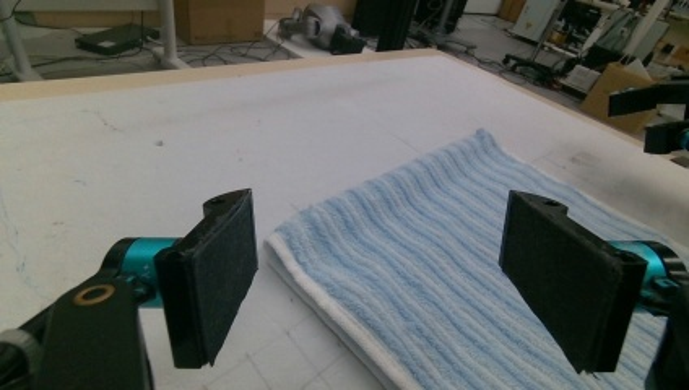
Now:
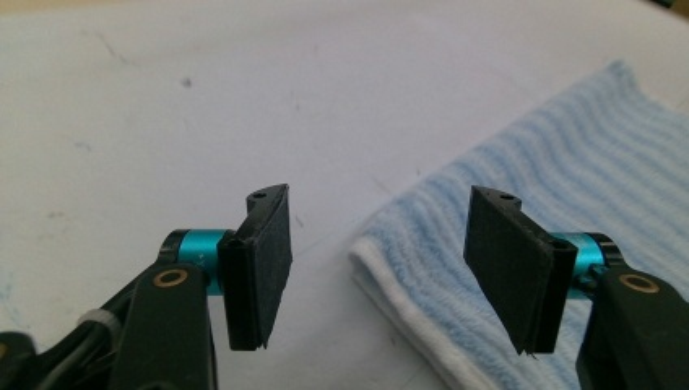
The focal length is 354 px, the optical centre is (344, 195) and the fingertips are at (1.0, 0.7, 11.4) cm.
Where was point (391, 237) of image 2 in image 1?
[291, 231]
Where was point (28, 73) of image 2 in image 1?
[42, 136]
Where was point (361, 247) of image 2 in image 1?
[272, 237]
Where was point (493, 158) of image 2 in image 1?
[373, 187]
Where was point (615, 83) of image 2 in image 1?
[478, 143]
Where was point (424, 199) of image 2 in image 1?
[319, 210]
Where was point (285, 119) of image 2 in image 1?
[230, 166]
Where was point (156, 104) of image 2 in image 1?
[136, 157]
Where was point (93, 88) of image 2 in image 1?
[90, 146]
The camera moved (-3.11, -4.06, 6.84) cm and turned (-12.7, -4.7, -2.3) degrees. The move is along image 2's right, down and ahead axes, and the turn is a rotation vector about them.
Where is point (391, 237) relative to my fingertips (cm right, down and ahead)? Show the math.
Same point in image 1: (291, 231)
Lens distortion: small
With the camera's turn undone = (291, 231) rotated by (12.7, 4.7, 2.3) degrees = (321, 151)
Parallax in y = 151 - 237 = -86 px
Pixels from centre = 151 - 195 = -44 px
Depth = (focal length * move down - pixels from centre * move ahead) / parallax = (354 * (-4.06) - (-44) * 6.84) / (-86) = (-1437.24 - (-300.96)) / (-86) = -1136.28 / (-86) = 13.2 cm
Right of the camera = (x - centre x) * depth / focal length = (391 - 344) * 13.2 / 354 = 1.8 cm
Down from the camera = (y - centre y) * depth / focal length = (237 - 195) * 13.2 / 354 = 1.6 cm
Offset = (right, down, depth) - fingertips = (1.8, 1.6, 13.2) - (1.0, 0.7, 11.4) = (0.8, 0.9, 1.8) cm
Is that point where the fingertips would close? no
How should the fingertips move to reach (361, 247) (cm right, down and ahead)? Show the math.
Same point in image 1: (272, 237)
Lens distortion: small
With the camera's turn undone = (272, 237) rotated by (12.7, 4.7, 2.3) degrees = (302, 156)
Parallax in y = 156 - 247 = -91 px
Pixels from centre = 156 - 195 = -39 px
Depth = (focal length * move down - pixels from centre * move ahead) / parallax = (354 * (-4.06) - (-39) * 6.84) / (-91) = (-1437.24 - (-266.76)) / (-91) = -1170.48 / (-91) = 12.9 cm
Right of the camera = (x - centre x) * depth / focal length = (361 - 344) * 12.9 / 354 = 0.6 cm
Down from the camera = (y - centre y) * depth / focal length = (247 - 195) * 12.9 / 354 = 1.9 cm
Offset = (right, down, depth) - fingertips = (0.6, 1.9, 12.9) - (1.0, 0.7, 11.4) = (-0.4, 1.2, 1.5) cm
Is that point where the fingertips would close? maybe
